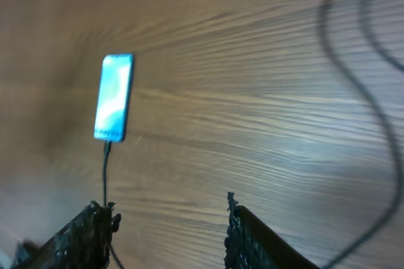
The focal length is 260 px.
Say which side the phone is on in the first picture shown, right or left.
left

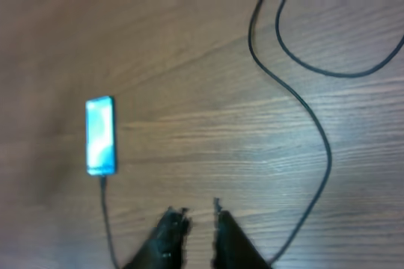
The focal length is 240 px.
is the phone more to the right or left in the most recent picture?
left

